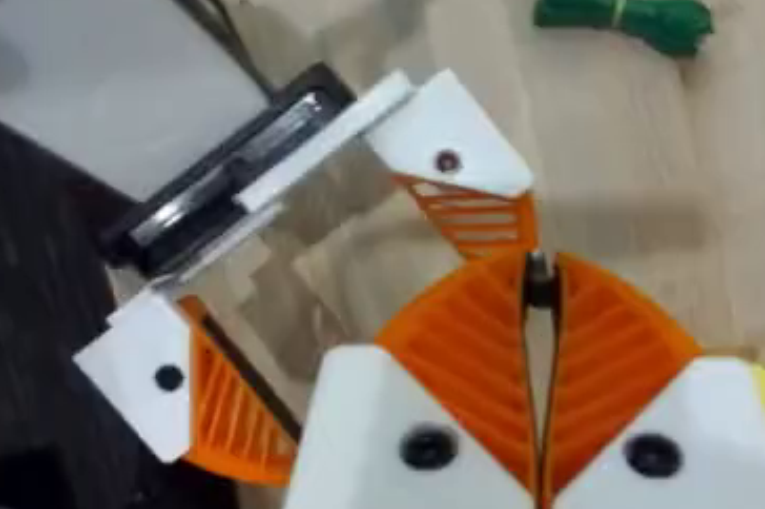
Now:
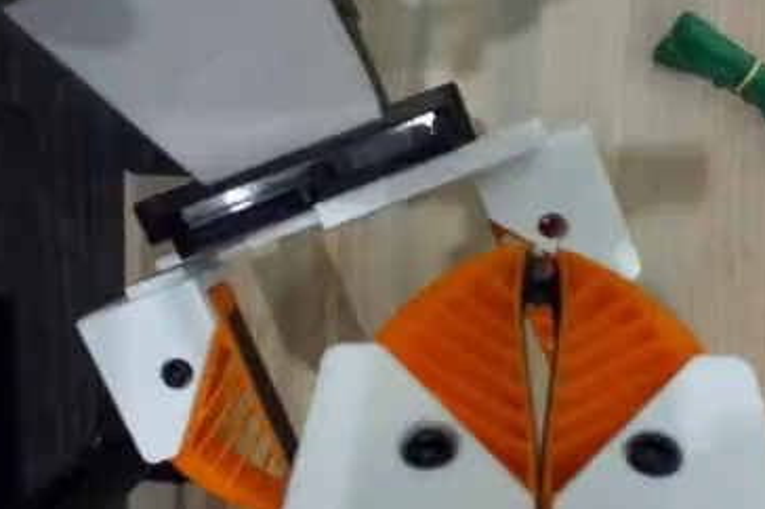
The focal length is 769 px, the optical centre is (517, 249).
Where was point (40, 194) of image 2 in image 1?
[57, 342]
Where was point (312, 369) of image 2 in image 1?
[312, 378]
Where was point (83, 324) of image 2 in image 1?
[80, 357]
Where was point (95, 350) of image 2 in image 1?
[96, 376]
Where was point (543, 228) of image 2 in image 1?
[439, 165]
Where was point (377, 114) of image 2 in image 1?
[266, 104]
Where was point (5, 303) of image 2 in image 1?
[51, 454]
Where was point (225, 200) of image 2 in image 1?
[164, 215]
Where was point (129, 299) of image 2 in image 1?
[112, 326]
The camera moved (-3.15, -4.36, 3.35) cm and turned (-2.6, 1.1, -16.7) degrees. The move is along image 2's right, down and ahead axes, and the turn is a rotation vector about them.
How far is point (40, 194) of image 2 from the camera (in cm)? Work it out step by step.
Match in image 1: (57, 342)
Lens distortion: small
Without the rotation = (57, 342) rotated by (2.6, -1.1, 16.7) degrees = (35, 169)
Disparity in y = 169 - 194 = -25 px
Pixels from centre = 169 - 249 = -80 px
Depth = (focal length * move down - pixels from centre * move ahead) / disparity = (769 * (-4.36) - (-80) * 3.35) / (-25) = (-3352.84 - (-268)) / (-25) = -3084.84 / (-25) = 123.4 cm
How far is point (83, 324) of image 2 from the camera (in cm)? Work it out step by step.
Match in image 1: (80, 357)
Lens distortion: small
Without the rotation = (80, 357) rotated by (2.6, -1.1, 16.7) degrees = (53, 190)
Disparity in y = 190 - 324 = -134 px
Pixels from centre = 190 - 249 = -59 px
Depth = (focal length * move down - pixels from centre * move ahead) / disparity = (769 * (-4.36) - (-59) * 3.35) / (-134) = (-3352.84 - (-197.65)) / (-134) = -3155.19 / (-134) = 23.5 cm
